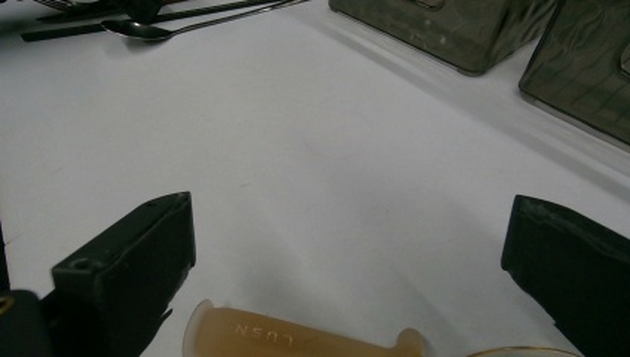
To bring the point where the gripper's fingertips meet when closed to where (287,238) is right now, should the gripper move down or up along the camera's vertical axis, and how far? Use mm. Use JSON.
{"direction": "down", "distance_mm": 20}

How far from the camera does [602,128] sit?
16.0cm

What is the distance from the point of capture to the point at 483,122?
174mm

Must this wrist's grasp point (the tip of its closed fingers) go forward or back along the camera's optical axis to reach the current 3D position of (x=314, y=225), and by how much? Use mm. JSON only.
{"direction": "forward", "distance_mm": 33}

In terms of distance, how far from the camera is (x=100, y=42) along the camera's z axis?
28.2cm

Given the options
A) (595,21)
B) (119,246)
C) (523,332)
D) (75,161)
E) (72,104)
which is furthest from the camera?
(72,104)

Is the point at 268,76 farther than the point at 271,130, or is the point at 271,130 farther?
the point at 268,76

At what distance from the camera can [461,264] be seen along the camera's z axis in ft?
0.418

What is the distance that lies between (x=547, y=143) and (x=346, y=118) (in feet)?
0.338

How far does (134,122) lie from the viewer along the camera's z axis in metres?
0.205

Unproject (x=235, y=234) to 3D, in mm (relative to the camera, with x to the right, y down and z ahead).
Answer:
(-36, 25, 146)

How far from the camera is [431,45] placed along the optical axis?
0.212 meters

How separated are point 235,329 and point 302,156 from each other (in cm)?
9.0

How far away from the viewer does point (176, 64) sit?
24.4cm

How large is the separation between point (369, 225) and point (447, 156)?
0.186 feet

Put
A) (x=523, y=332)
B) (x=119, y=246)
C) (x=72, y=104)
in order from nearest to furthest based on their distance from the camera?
(x=119, y=246) < (x=523, y=332) < (x=72, y=104)

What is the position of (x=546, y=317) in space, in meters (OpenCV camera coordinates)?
(0.081, 0.049, 0.112)

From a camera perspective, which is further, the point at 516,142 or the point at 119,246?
the point at 516,142

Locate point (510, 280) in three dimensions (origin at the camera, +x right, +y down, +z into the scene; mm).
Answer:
(74, 39, 121)

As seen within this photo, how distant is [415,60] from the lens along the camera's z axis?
21.5cm

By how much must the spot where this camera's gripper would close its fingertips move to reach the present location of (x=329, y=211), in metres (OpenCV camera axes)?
(-0.002, 0.009, 0.036)

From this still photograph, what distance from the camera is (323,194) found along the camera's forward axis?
0.156m

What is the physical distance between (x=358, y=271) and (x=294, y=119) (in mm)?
99

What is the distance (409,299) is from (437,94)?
0.410 ft

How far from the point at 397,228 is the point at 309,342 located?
0.195 feet

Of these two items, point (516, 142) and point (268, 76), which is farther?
point (268, 76)

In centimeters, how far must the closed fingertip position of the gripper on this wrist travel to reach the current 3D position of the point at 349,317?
4.6
